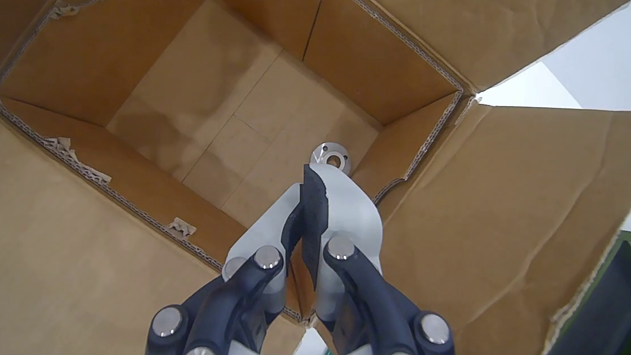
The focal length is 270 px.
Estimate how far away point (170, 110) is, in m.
0.343
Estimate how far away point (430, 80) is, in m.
0.223
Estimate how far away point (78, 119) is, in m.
0.273
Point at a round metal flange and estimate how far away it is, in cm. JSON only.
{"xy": [331, 153], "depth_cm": 35.4}
